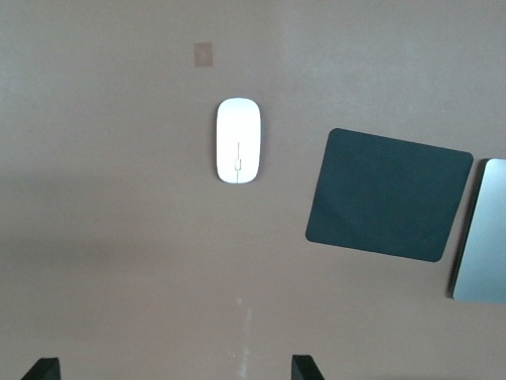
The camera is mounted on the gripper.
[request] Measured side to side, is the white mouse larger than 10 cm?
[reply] No.
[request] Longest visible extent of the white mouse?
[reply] 11.2 cm.
